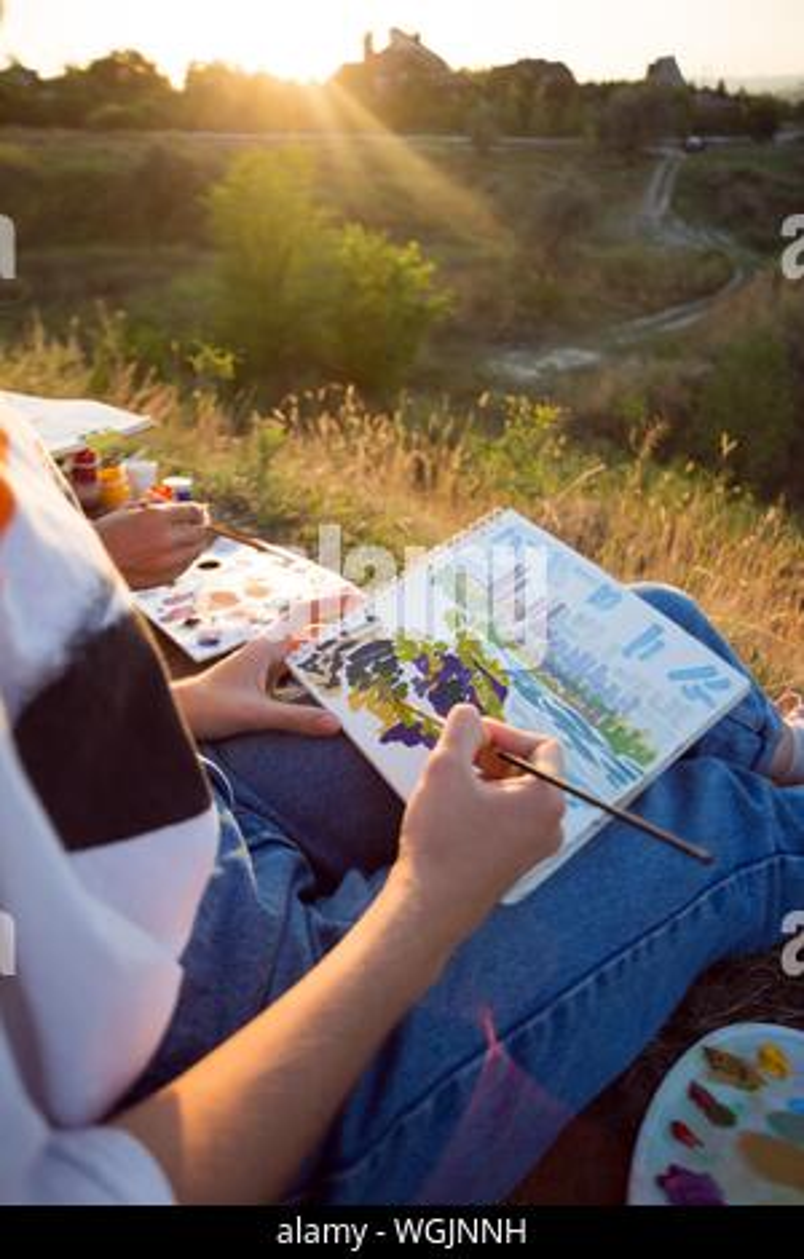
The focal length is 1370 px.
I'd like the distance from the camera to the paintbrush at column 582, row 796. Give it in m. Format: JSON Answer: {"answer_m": 0.774}
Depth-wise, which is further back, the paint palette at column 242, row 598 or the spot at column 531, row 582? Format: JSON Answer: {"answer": "paint palette at column 242, row 598"}
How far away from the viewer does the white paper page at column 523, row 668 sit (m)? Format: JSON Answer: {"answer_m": 0.954}
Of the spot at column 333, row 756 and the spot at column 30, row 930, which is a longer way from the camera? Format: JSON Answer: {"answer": "spot at column 333, row 756"}
